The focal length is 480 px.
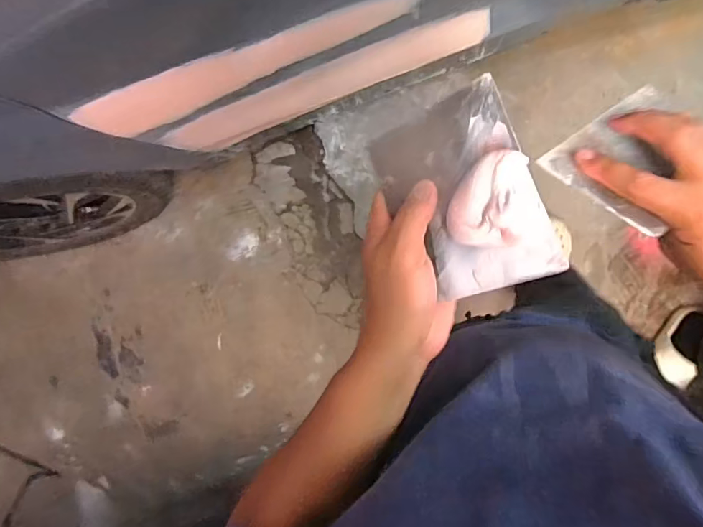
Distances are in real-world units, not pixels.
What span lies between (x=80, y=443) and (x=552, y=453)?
6.053 feet

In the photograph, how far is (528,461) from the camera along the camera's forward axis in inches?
11.94

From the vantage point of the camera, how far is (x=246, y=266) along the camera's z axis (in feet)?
4.967

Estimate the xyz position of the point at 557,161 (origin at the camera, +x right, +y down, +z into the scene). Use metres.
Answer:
(0.158, -0.078, 0.369)

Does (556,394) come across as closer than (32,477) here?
Yes

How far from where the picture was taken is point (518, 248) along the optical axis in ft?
1.037

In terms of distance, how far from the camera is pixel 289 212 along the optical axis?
1515 mm

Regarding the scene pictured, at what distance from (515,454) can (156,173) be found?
1167mm

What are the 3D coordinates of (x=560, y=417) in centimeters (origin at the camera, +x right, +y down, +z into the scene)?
(14.3, 10.5, 32.9)

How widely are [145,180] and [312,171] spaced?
0.497 meters

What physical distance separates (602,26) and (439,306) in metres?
1.389

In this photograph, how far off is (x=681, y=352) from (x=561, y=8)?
98.9 centimetres

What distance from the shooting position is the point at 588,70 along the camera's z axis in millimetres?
1406

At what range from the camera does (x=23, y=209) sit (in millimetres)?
1237

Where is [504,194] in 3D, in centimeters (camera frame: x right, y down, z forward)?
(9.6, -4.3, 30.2)

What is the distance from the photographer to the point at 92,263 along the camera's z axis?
1538 mm

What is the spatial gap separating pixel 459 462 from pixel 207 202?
54.39 inches

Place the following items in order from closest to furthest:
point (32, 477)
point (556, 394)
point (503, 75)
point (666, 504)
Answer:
point (666, 504), point (556, 394), point (503, 75), point (32, 477)

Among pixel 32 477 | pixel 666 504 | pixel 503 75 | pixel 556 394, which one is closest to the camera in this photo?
pixel 666 504

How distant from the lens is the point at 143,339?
1563mm

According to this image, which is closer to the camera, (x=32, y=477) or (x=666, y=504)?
(x=666, y=504)

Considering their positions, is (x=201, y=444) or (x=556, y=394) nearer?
(x=556, y=394)

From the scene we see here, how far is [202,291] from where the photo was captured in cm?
151.7
